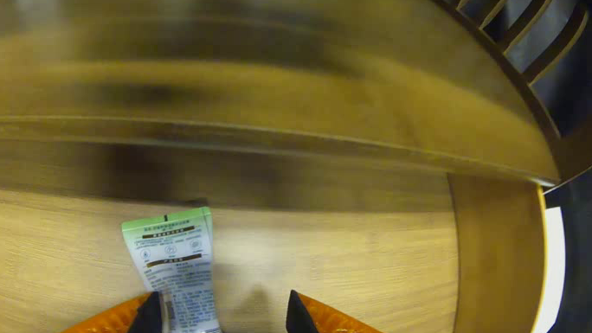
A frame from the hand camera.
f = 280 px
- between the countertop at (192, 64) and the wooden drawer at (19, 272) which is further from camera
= wooden drawer
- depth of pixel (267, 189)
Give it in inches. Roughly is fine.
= 8
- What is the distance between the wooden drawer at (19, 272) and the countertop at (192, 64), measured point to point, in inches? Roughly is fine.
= 8
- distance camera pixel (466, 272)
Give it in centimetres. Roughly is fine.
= 21
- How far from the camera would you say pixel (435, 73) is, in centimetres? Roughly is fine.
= 13
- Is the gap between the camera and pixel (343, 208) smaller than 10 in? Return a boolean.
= true
